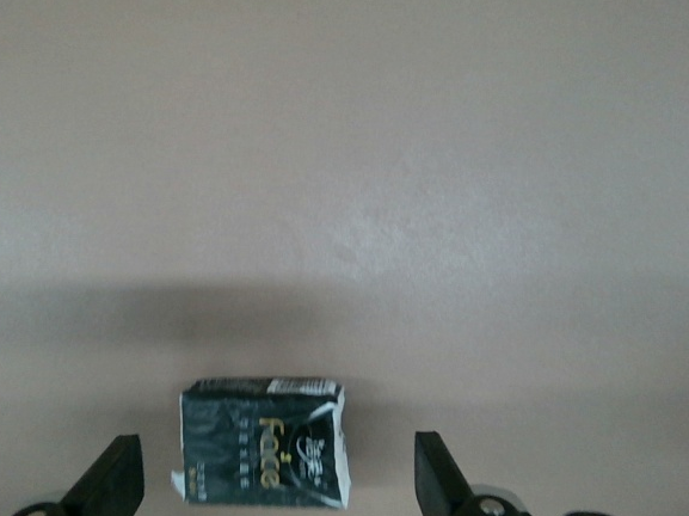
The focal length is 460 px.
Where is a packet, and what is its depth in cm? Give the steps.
Pixel: (262, 458)
Edges: (261, 504), (265, 377)
Size in pixels = √((265 - 261)² + (504 - 377)²) = 127 px
Physical size ≈ 5.5 cm
Distance from the camera = focal length × physical size / size in pixels = 460 × 5.5 / 127 = 19.9 cm
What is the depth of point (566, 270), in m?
0.225
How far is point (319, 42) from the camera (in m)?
0.225
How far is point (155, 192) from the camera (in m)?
0.227
